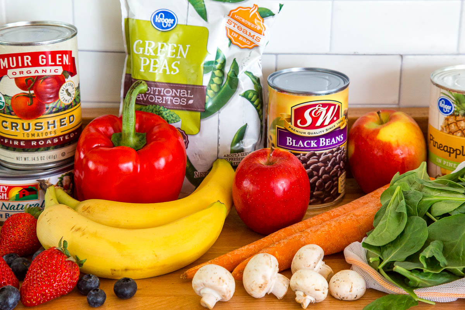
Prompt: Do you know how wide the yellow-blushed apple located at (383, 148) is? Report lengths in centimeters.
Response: Maybe 7.6 centimeters.

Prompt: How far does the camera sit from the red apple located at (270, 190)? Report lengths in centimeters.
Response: About 62.1 centimeters.

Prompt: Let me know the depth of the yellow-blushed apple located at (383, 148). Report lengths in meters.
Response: Estimated at 0.680 meters.

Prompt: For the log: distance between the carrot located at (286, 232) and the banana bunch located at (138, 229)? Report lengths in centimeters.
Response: Straight line: 12.6 centimeters.

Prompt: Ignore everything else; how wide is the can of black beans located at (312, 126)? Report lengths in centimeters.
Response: About 7.2 centimeters, judging by the image.

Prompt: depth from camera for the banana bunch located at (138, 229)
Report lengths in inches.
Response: It's roughly 23.5 inches from the lens.

